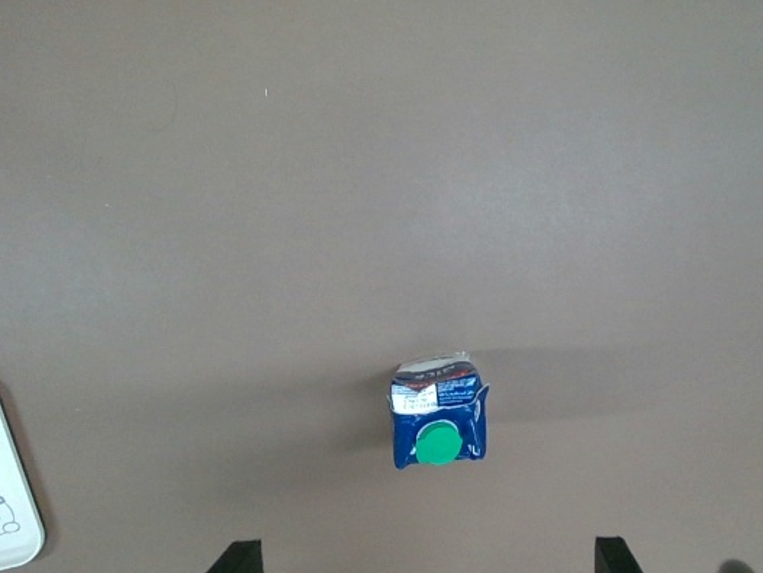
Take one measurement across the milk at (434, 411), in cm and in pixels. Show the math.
Physical size ≈ 7.1 cm
Edge pixels: (392, 416), (485, 406)
Size in the image = √((485 - 392)² + (416 - 406)²) = 94 px
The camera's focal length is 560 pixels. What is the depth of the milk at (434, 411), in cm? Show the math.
Depth = focal length × physical size / size in the image = 560 × 7.1 / 94 = 42.3 cm
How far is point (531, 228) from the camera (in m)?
0.593
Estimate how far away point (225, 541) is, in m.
0.633
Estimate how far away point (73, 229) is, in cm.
58.4
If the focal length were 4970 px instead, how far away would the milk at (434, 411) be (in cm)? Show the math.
Depth = focal length × physical size / size in the image = 4970 × 7.1 / 94 = 375.4 cm
